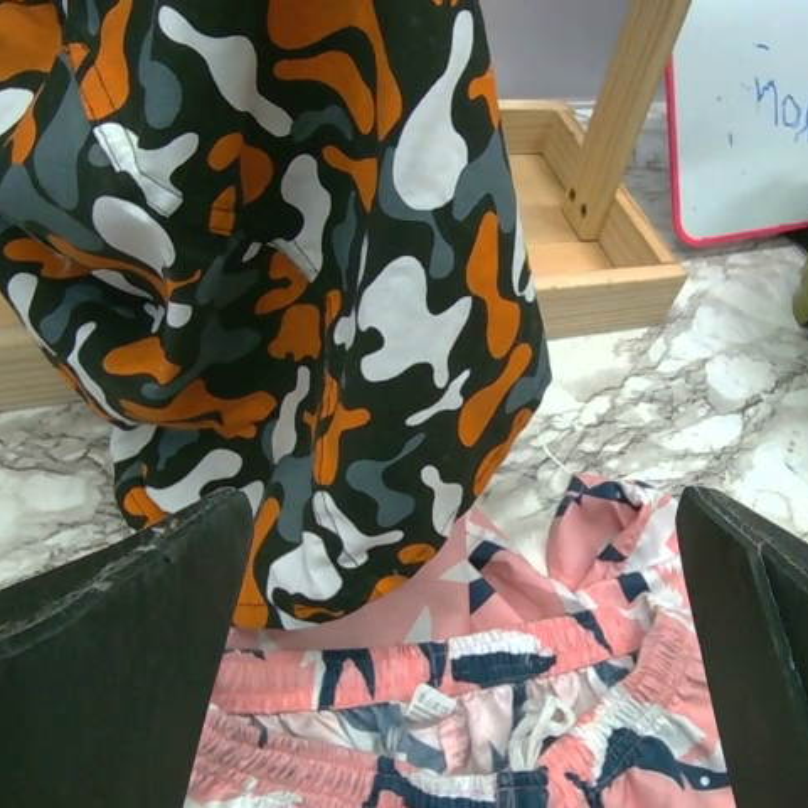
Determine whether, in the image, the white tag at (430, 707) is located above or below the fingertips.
The white tag at (430, 707) appears below the fingertips in the image.

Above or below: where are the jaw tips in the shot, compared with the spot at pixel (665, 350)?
In the shot, the jaw tips are below the spot at pixel (665, 350).

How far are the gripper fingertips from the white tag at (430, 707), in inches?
My estimate: 8.8 in.

